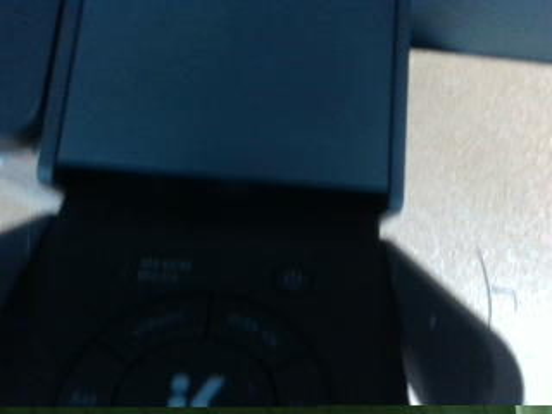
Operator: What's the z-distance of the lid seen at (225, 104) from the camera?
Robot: About 177 millimeters.
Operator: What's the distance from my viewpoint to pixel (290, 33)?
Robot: It's about 183 millimeters away.
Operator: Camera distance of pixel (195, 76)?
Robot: 178 millimeters, roughly.
